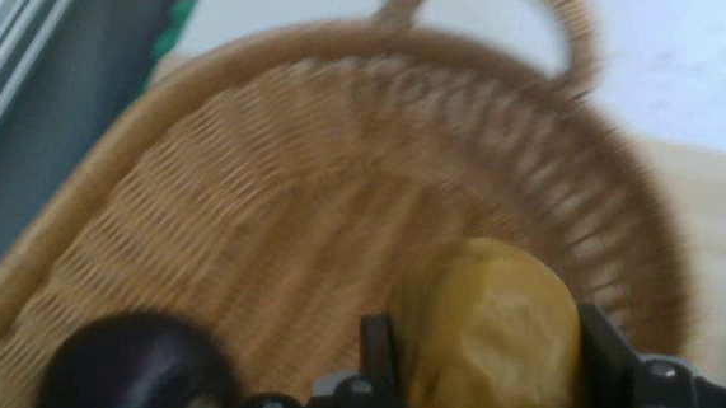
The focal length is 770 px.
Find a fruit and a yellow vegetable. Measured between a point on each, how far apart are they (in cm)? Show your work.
Fruit: at (135, 389), depth ≈ 27.8 cm
Yellow vegetable: at (486, 319), depth ≈ 15.7 cm
Gap in the image plane ≈ 11.1 cm
Depth gap = 27.8 − 15.7 = 12.1 cm
Straight-line distance = √(gap in the image plane² + depth gap²) = √(11.1² + 12.1²) = 16.4 cm
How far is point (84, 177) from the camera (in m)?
0.335
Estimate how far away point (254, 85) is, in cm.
39.2
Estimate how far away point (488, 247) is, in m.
0.177
